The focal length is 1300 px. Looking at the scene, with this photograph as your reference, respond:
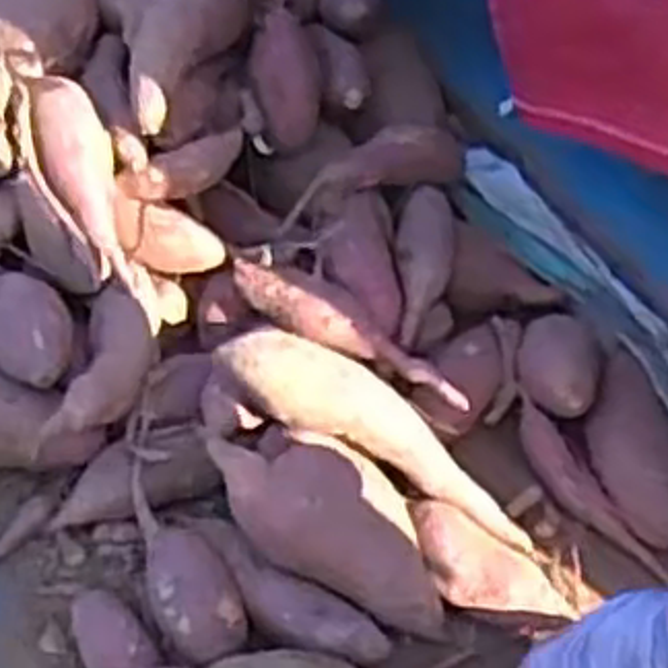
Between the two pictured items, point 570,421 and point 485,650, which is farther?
point 570,421

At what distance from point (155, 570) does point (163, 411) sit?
12.7cm

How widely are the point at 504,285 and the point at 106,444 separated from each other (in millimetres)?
293

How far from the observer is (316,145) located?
0.905m

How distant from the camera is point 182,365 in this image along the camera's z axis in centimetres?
82.4

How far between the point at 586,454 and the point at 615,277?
14.4cm

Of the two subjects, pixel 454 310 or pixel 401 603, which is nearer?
pixel 401 603

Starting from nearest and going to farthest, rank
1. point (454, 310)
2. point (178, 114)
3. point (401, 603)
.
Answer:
point (401, 603) < point (178, 114) < point (454, 310)

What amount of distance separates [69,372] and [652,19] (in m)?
0.385

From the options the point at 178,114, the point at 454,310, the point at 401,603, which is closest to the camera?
the point at 401,603

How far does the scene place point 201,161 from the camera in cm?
81.2

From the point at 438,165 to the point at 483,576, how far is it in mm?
294

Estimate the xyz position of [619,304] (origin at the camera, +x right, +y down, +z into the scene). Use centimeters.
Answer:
(19.1, -2.1, 89.7)

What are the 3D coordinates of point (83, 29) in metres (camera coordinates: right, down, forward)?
(-0.167, -0.203, 0.850)

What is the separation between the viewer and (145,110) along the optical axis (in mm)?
767

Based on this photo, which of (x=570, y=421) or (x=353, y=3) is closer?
(x=570, y=421)

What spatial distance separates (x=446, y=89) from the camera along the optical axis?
0.987 meters

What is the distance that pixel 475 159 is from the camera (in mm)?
983

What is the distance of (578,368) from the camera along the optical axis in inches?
33.25

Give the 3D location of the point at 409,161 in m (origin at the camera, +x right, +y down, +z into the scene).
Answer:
(0.050, -0.117, 0.883)

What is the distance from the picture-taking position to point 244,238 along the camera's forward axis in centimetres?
86.6

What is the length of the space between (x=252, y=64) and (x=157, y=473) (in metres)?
0.300

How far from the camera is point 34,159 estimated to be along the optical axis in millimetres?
789
